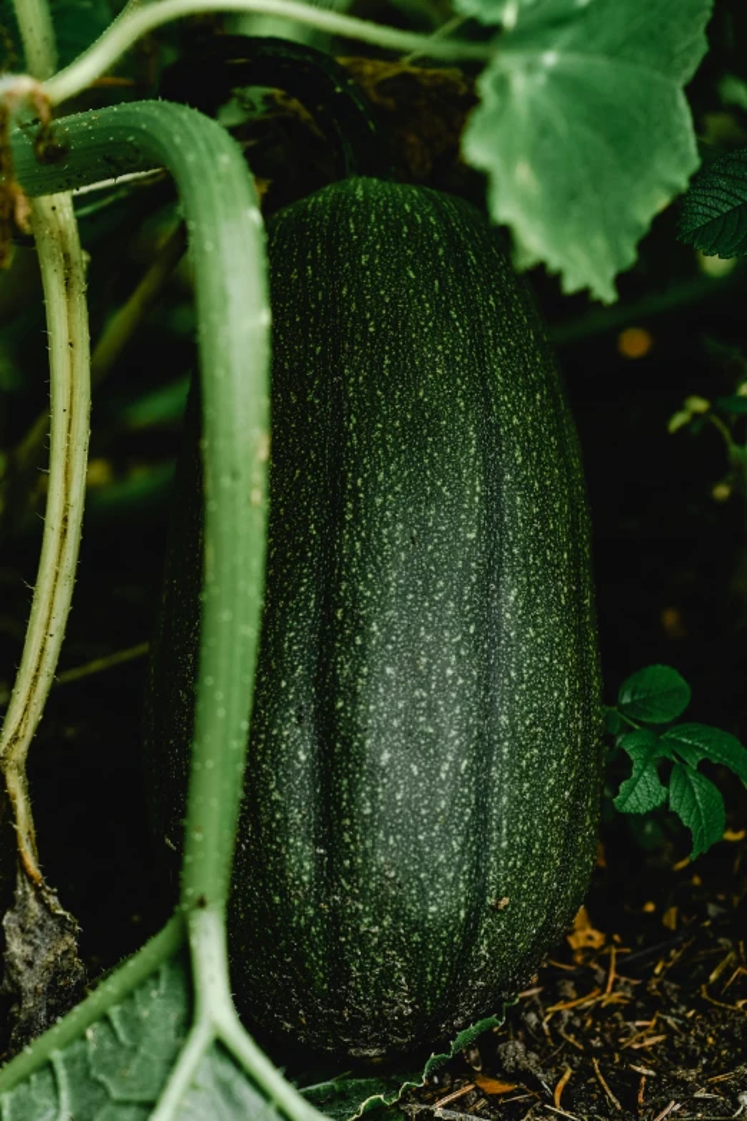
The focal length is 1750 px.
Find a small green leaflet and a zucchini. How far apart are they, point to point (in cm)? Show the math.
Small green leaflet: pixel (697, 806), depth ≈ 66.8 cm
Zucchini: pixel (399, 637), depth ≈ 65.4 cm
Offset across the image ≈ 13.1 cm
Depth offset = 66.8 − 65.4 = 1.4 cm
Straight-line distance = √(offset across the image² + depth offset²) = √(13.1² + 1.4²) = 13.2 cm
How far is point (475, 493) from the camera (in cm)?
67.2
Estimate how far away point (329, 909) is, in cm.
65.0
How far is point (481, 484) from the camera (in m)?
0.674
